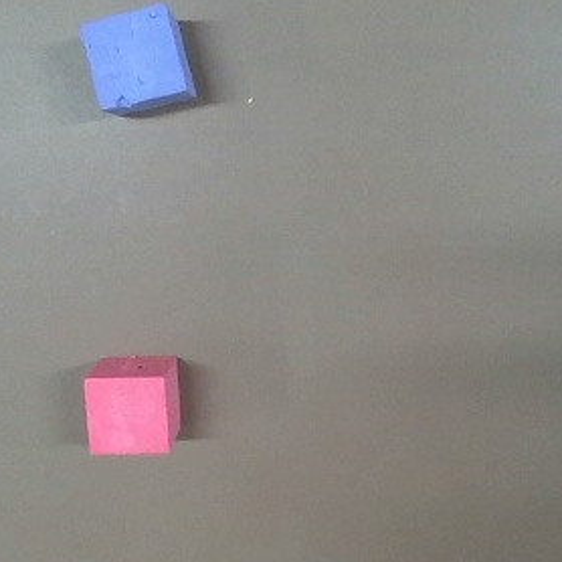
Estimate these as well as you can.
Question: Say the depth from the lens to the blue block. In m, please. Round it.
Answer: 0.53 m

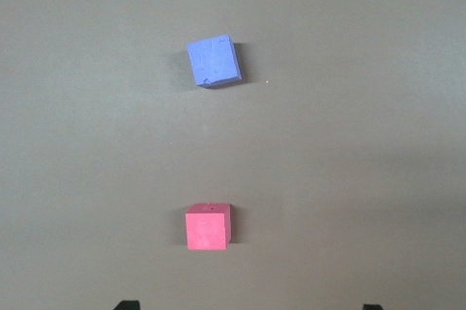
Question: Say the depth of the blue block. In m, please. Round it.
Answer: 0.53 m

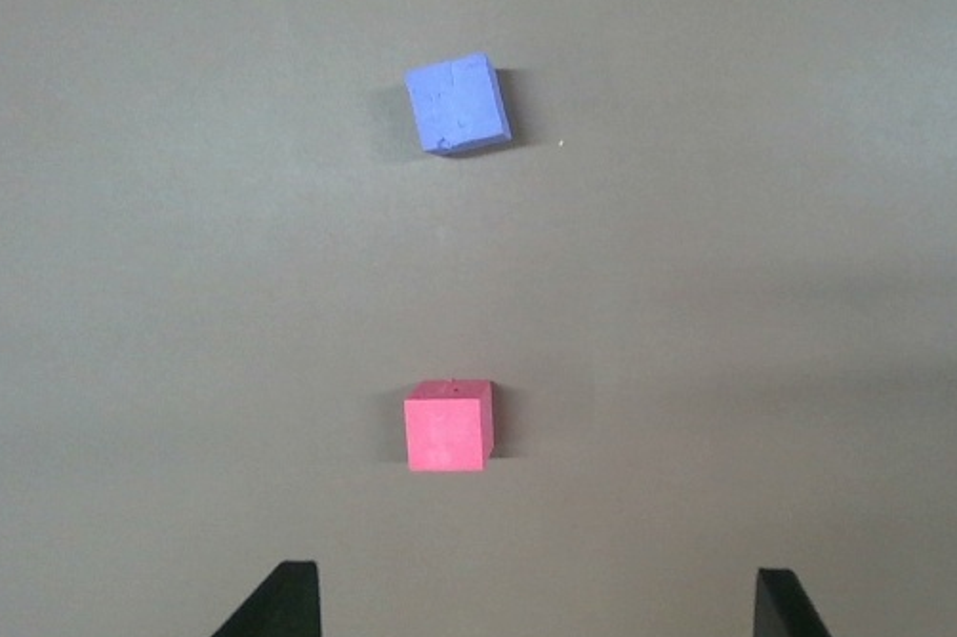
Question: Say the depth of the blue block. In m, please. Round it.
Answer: 0.54 m

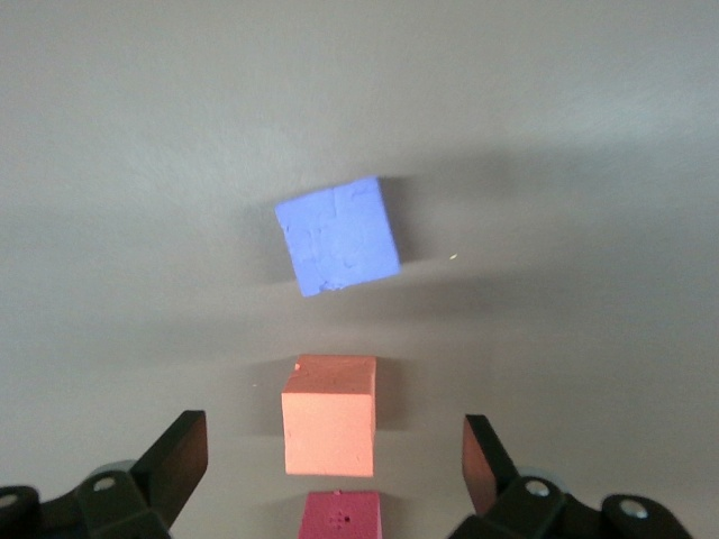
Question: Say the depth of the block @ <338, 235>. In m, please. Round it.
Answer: 0.26 m

